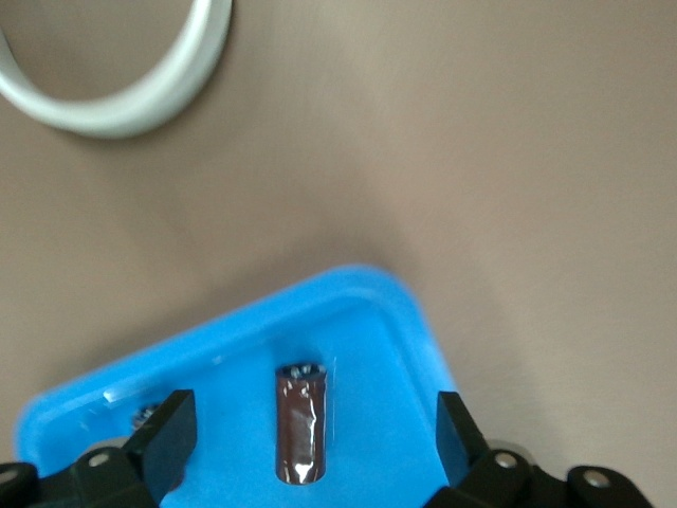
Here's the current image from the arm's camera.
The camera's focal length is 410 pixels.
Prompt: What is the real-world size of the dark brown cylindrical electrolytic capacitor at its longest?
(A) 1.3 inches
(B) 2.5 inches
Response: (B) 2.5 inches

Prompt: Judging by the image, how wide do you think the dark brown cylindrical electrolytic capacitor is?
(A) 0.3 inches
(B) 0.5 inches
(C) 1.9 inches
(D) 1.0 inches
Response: (D) 1.0 inches

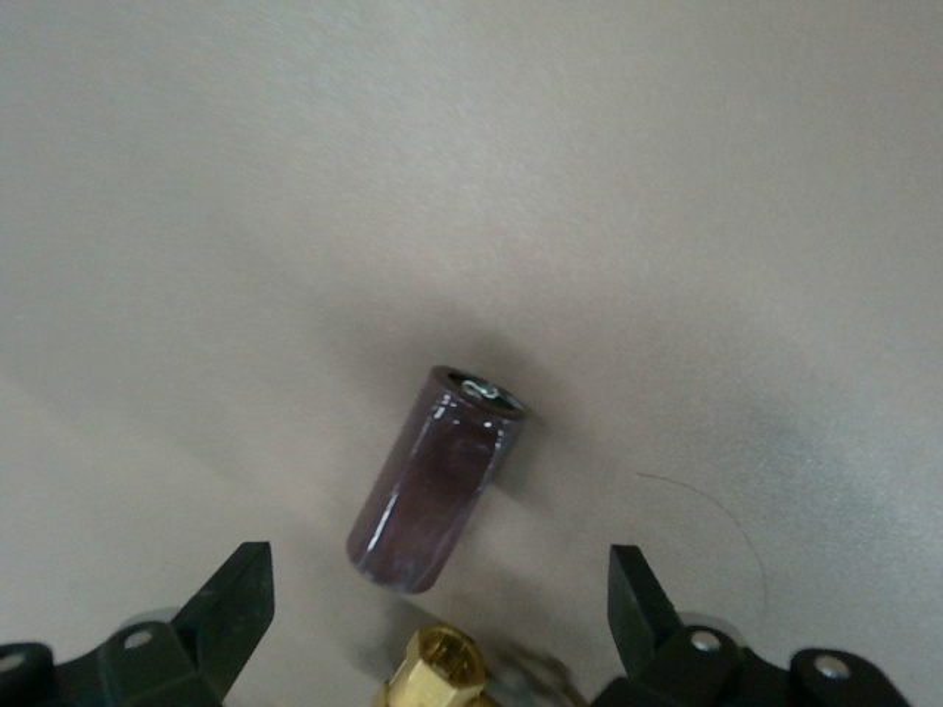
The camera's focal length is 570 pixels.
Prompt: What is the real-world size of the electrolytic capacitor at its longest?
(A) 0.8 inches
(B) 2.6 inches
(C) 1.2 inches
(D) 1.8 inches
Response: (B) 2.6 inches

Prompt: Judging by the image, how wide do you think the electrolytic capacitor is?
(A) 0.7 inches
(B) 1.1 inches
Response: (B) 1.1 inches

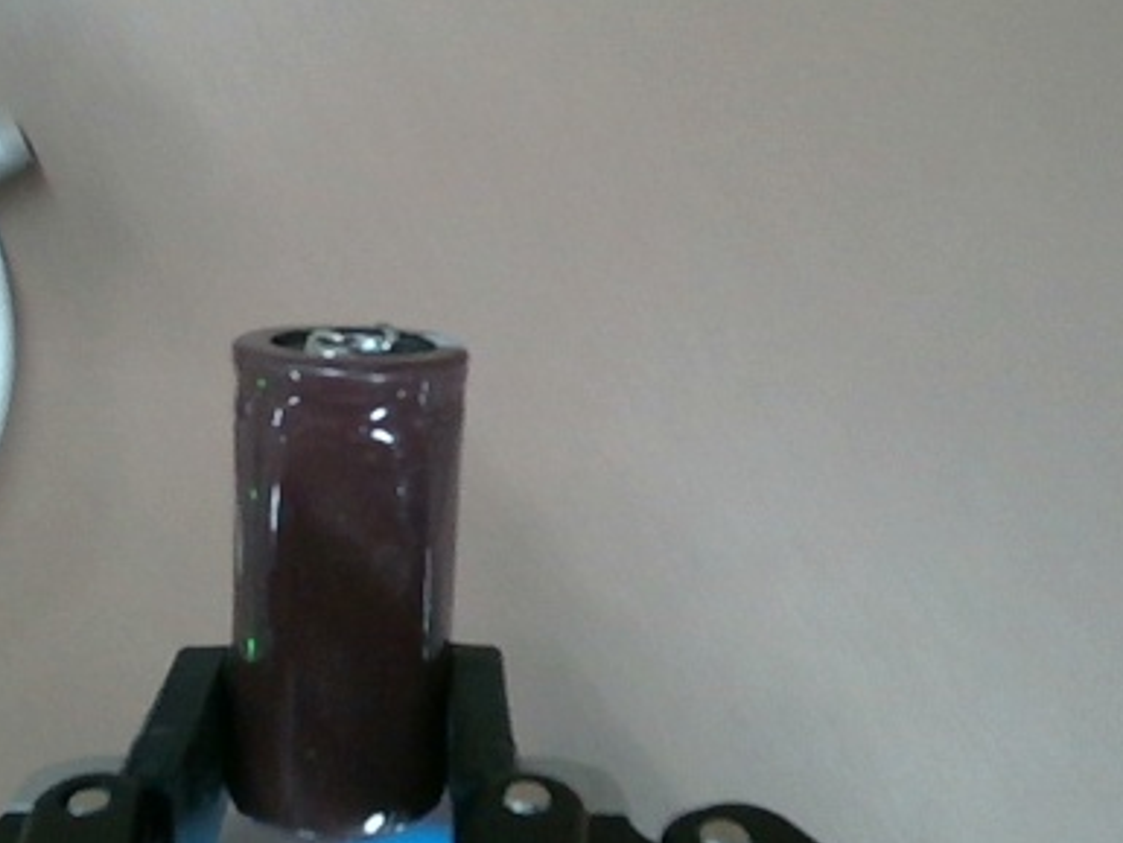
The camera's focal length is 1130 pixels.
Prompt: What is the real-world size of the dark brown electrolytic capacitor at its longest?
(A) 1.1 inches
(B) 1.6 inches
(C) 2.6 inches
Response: (C) 2.6 inches

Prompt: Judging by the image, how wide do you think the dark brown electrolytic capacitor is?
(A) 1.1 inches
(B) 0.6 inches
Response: (A) 1.1 inches

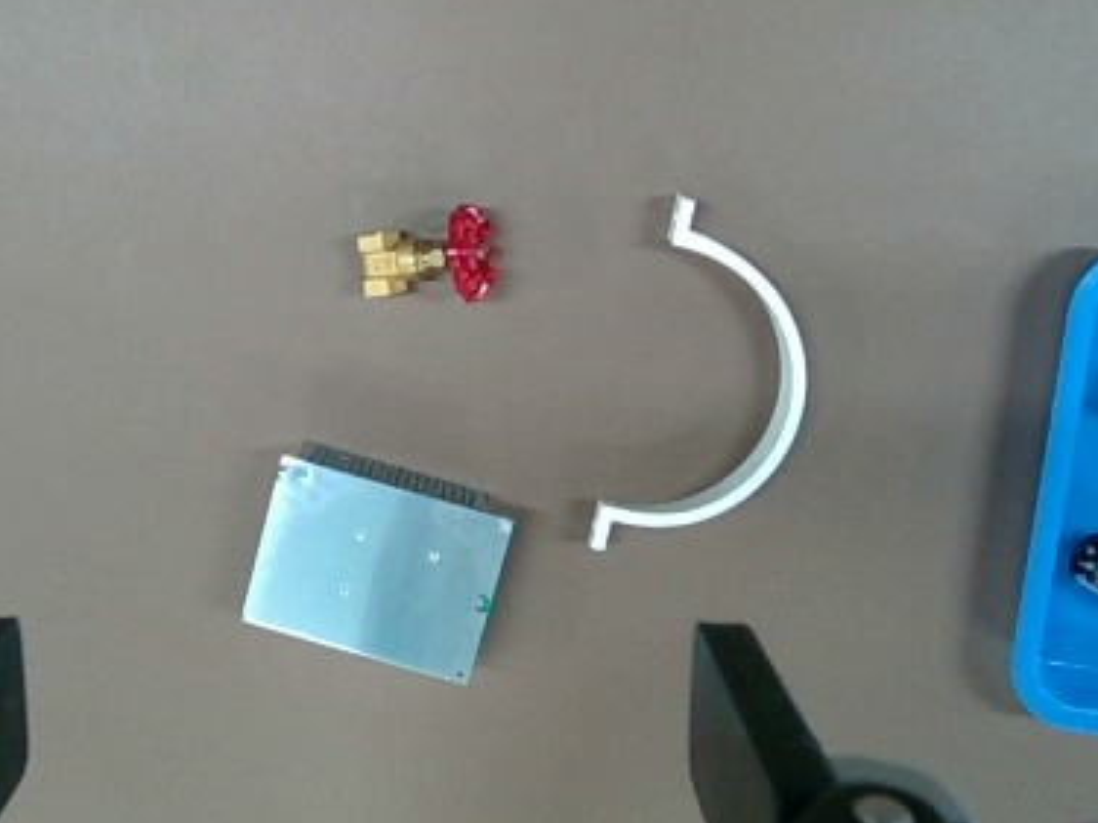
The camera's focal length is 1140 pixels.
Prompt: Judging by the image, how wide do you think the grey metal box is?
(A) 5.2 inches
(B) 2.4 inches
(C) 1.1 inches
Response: (A) 5.2 inches

